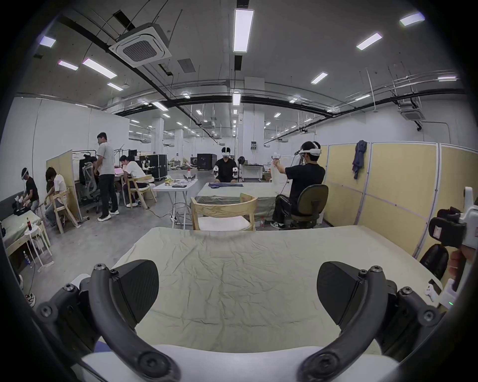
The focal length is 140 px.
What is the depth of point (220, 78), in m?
5.45
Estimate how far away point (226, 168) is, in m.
3.11
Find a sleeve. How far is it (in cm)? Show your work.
Pixel: (296, 171)
Edge pixels: (285, 174), (304, 170)
Size in pixels = √((304 - 285)² + (174 - 170)²) = 19 px
Actual size ≈ 22.0 cm
Distance from the camera = focal length · actual size / size in pixels = 140 · 22.0 / 19 = 162.1 cm
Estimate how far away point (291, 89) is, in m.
6.09
